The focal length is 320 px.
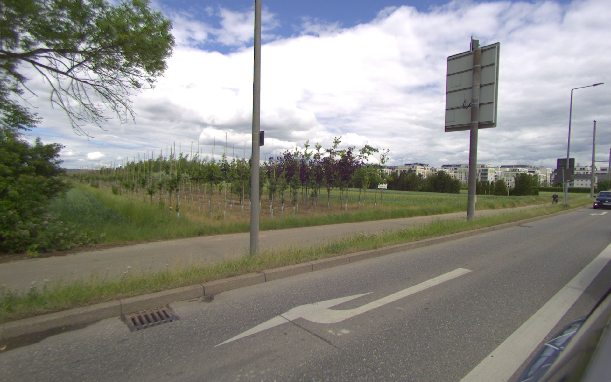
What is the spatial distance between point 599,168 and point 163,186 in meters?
56.4

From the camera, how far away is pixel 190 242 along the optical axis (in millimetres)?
10284

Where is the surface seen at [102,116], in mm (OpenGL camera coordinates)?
(-6791, 2319, -10793)

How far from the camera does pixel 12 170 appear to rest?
768cm

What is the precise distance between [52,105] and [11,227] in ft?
10.4

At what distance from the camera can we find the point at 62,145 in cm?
912

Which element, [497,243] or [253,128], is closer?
[253,128]

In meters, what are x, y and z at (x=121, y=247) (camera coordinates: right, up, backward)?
(-5.19, -1.68, -9.10)

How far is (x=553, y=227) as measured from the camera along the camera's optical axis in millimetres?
12071

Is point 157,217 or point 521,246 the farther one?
point 157,217

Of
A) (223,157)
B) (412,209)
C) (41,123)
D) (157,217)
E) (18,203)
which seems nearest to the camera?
(18,203)

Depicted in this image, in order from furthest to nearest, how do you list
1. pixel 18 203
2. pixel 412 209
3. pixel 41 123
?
pixel 412 209 → pixel 41 123 → pixel 18 203

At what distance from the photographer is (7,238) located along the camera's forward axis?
7.71 meters

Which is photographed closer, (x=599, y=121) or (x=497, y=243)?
(x=497, y=243)

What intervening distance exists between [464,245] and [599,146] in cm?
5244

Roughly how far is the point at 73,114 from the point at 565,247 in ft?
49.6

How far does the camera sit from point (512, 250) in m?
7.70

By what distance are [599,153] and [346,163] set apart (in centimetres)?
4301

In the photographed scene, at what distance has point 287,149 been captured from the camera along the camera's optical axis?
96.7 ft

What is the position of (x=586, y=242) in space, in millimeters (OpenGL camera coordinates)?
(7943, -1483, -8817)

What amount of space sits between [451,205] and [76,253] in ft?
87.0

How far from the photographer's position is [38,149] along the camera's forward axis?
8.43 metres

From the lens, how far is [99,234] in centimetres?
977
